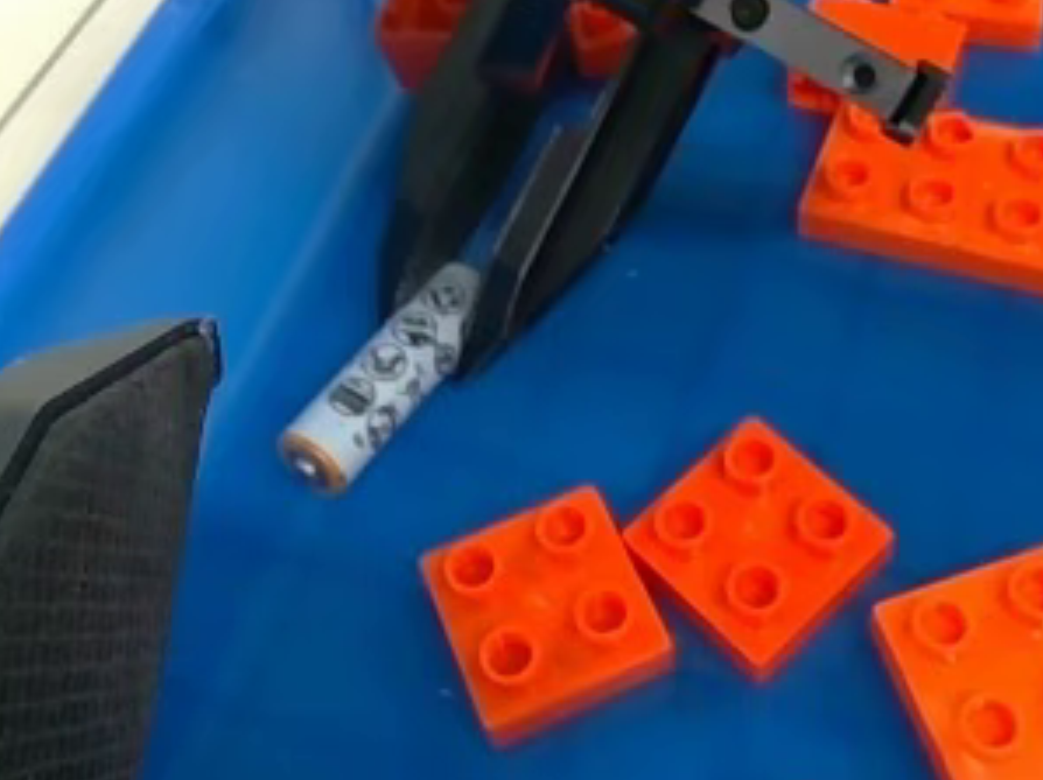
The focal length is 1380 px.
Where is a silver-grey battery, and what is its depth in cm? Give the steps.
Position in the image: (411, 358)
Edge pixels: (301, 474), (479, 286)
Apparent span = sqrt((479 - 301)^2 + (474 - 286)^2) = 259 px
True span: about 4.5 cm
Distance from the camera = focal length * true span / apparent span = 1380 * 4.5 / 259 = 24.0 cm
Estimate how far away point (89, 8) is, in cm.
31.8
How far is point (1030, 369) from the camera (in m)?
0.230
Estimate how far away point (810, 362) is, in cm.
23.6
